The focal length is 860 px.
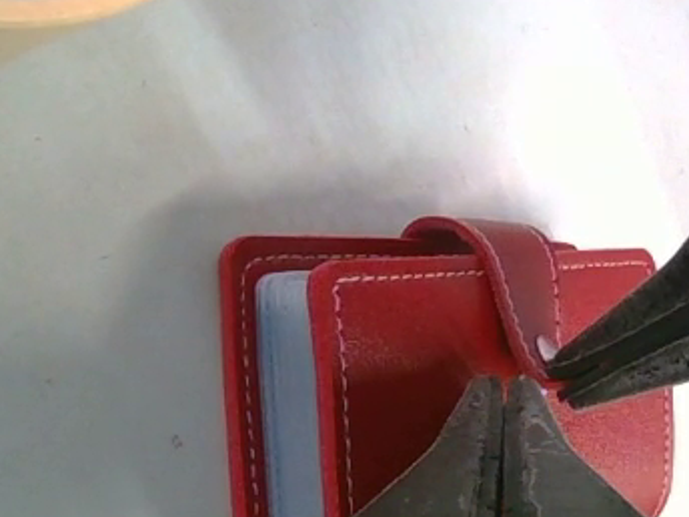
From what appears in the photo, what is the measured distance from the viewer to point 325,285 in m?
0.13

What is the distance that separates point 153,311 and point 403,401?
0.04 m

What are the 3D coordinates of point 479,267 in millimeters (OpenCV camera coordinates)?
(24, 2, 151)

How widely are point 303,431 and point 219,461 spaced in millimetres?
18

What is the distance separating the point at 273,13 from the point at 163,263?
0.169 ft

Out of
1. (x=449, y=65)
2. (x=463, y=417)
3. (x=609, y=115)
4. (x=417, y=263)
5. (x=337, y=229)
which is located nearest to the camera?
(x=463, y=417)

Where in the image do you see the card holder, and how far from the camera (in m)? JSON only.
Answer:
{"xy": [439, 339], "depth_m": 0.140}

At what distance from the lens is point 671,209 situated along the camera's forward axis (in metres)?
0.27

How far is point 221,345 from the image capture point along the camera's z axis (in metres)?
0.15

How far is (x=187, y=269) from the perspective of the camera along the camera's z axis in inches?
5.70

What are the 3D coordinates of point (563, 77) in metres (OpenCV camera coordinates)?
(0.059, -0.049, 0.228)

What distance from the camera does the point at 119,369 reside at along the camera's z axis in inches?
5.32

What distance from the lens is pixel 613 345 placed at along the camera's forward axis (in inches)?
5.28

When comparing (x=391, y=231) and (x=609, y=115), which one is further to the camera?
(x=609, y=115)

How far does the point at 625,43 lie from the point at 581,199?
5.9cm

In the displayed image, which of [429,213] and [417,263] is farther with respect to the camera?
[429,213]

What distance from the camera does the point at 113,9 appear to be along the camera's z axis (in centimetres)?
9.1

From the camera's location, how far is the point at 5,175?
12.8 centimetres
